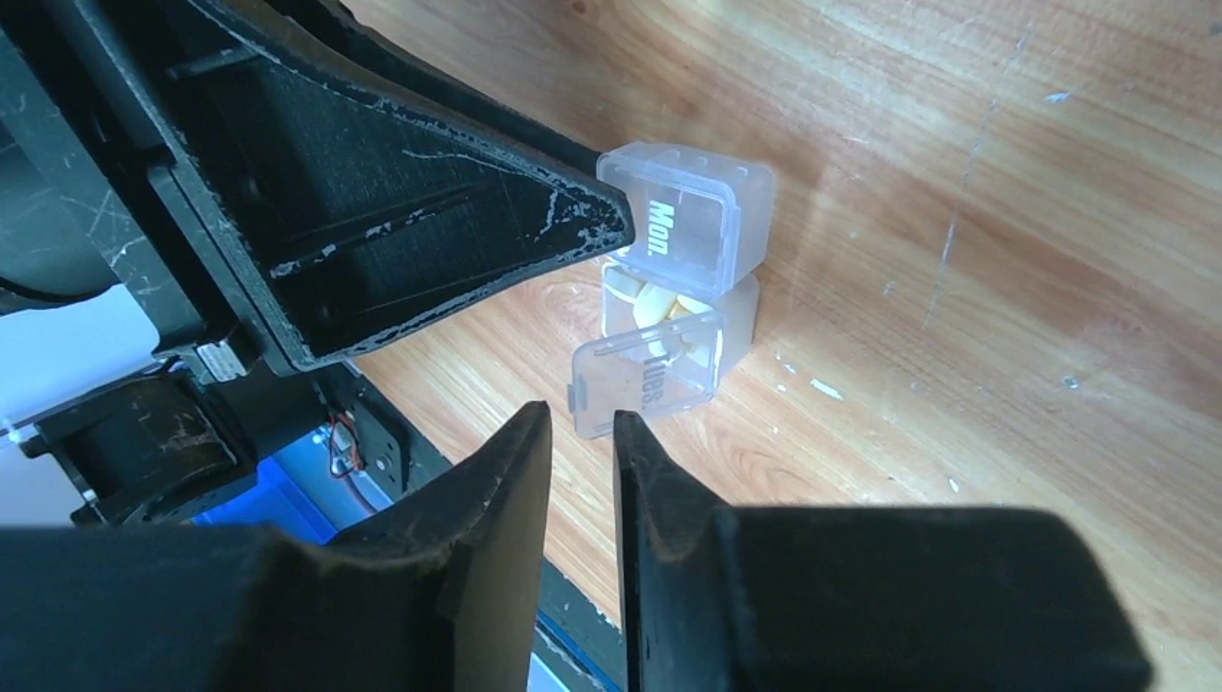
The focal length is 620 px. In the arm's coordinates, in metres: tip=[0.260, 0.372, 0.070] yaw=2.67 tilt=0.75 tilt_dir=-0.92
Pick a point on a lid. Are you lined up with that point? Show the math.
Lid: pixel (647, 368)
Spot straight below the gripper: (591, 408)
Offset right in the image ~ 0.005 m
Offset up in the image ~ 0.006 m
Image right, in the arm's axes = (cos(yaw), sin(yaw)) = (cos(2.67), sin(2.67)) = (-0.891, 0.454)
Image up, in the arm's axes = (-sin(yaw), cos(yaw)) = (-0.454, -0.891)
Move = offset right * image right + offset up * image up = 0.005 * (-0.891, 0.454) + 0.006 * (-0.454, -0.891) = (-0.007, -0.003) m
Target = tip + move = (0.260, 0.372) + (-0.007, -0.003) = (0.253, 0.369) m
Distance to move = sqrt((-0.007)**2 + (-0.003)**2) = 0.008 m
Lined up (within 0.02 m)? 0.008 < 0.02, so yes
